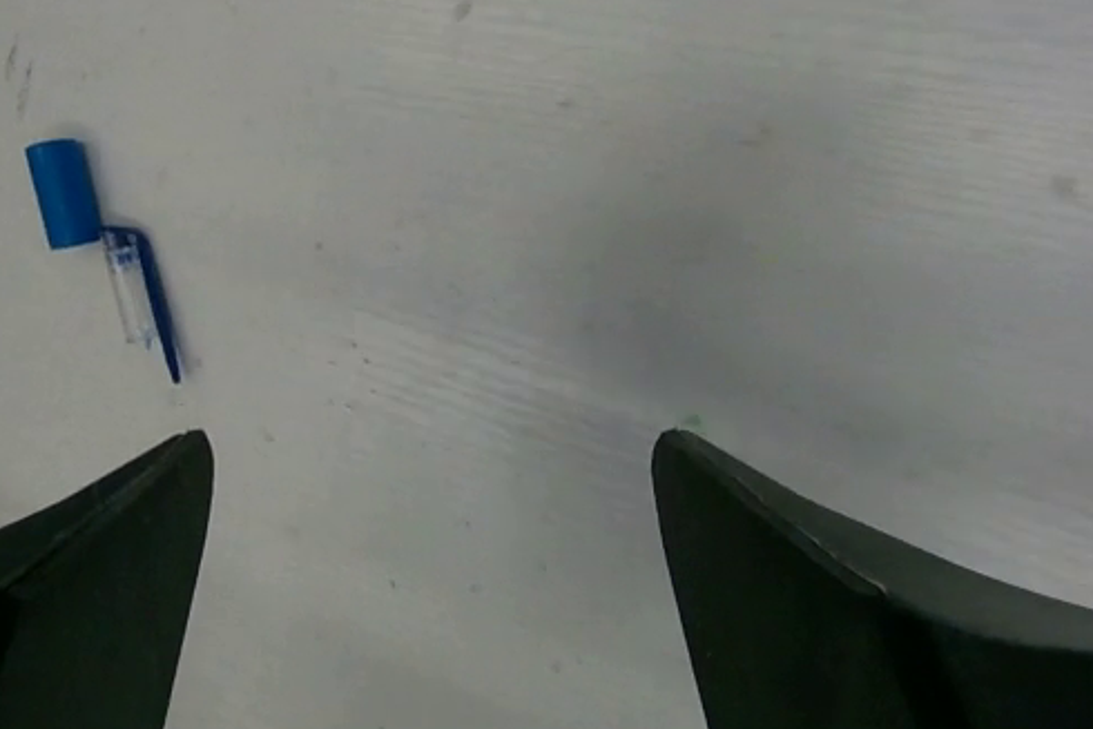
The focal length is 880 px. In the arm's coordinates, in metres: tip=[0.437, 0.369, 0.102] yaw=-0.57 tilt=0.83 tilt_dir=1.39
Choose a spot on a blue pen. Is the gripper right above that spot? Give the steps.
Blue pen: pixel (61, 177)
Spot straight below the gripper: (549, 349)
Offset right in the picture ≈ -0.140 m
Offset up in the picture ≈ 0.043 m
Picture right, in the arm's axes = (cos(yaw), sin(yaw)) = (cos(-0.57), sin(-0.57)) = (0.842, -0.540)
Picture up, in the arm's axes = (-sin(yaw), cos(yaw)) = (0.540, 0.842)
Move = offset right × picture right + offset up × picture up = -0.140 × (0.842, -0.540) + 0.043 × (0.540, 0.842) = (-0.095, 0.112) m
Goal = tip + move = (0.437, 0.369) + (-0.095, 0.112) = (0.342, 0.481) m
Length of the move = √((-0.095)² + 0.112²) = 0.147 m
Lined up (within 0.02 m)? 0.147 ≥ 0.02, so no
